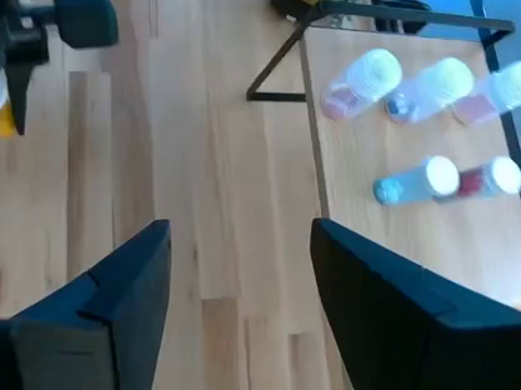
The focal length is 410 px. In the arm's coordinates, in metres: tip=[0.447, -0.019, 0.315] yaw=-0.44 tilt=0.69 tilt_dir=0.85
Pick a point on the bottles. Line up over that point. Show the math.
Bottles: at (432, 89)
Where the gripper would land: (146, 274)
Error right in the image: about 0.191 m
Error up in the image: about 0.131 m
Image right, in the arm's axes = (cos(yaw), sin(yaw)) = (cos(-0.44), sin(-0.44)) = (0.905, -0.426)
Image up, in the arm's axes = (-sin(yaw), cos(yaw)) = (0.426, 0.905)
Move = error right * image right + error up * image up = 0.191 * (0.905, -0.426) + 0.131 * (0.426, 0.905) = (0.229, 0.037) m
Goal = tip + move = (0.447, -0.019) + (0.229, 0.037) = (0.676, 0.018) m
Distance to move = sqrt(0.229^2 + 0.037^2) = 0.232 m
Lined up to begin with (within 0.02 m)? 0.232 >= 0.02, so no
